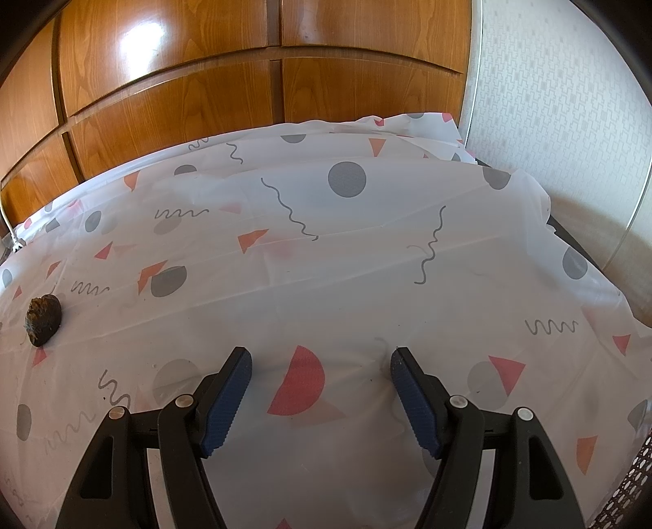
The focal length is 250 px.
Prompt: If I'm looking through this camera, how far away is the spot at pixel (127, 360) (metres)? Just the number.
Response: 0.112

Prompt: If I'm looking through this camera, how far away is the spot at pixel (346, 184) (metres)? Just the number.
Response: 0.192

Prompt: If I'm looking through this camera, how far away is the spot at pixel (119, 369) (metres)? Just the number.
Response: 0.107

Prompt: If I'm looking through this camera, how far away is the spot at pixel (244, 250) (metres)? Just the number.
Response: 0.173

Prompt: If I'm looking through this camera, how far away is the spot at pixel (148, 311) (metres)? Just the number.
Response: 0.136

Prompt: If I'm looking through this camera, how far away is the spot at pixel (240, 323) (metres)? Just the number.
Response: 0.133

